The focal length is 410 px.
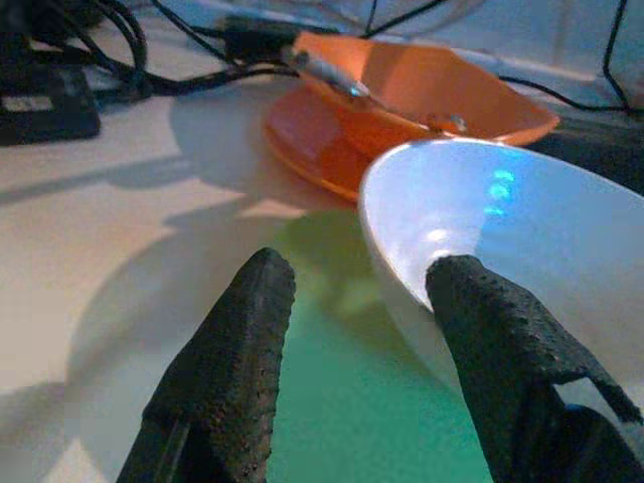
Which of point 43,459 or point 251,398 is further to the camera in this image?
point 43,459

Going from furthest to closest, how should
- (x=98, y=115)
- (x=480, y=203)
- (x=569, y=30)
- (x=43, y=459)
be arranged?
(x=569, y=30), (x=98, y=115), (x=480, y=203), (x=43, y=459)

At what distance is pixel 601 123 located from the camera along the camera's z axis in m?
0.488

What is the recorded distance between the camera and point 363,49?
341 millimetres

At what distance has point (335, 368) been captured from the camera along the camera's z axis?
16.1cm

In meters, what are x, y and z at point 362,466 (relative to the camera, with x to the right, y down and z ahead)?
(0.013, 0.072, 0.135)

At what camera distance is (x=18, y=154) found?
0.810 feet

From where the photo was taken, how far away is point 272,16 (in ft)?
1.481

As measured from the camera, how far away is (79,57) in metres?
0.309

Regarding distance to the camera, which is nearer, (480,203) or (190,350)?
(190,350)

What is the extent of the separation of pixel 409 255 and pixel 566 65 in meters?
0.481

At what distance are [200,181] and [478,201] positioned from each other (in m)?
0.167

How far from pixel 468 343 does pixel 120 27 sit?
346mm

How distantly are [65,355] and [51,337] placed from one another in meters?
0.011

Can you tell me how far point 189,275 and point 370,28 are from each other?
403 millimetres

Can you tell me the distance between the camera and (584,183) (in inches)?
7.14

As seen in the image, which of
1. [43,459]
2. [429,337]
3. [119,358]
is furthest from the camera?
[119,358]

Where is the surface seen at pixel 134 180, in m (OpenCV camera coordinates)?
(-0.116, -0.042, 0.248)

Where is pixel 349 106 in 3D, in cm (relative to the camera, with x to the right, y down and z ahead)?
(1.5, -8.0, 22.8)

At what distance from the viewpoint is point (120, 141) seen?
10.82 inches

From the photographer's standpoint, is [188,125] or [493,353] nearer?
[493,353]

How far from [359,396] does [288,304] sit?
71 millimetres

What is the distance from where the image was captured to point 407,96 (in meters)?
0.353
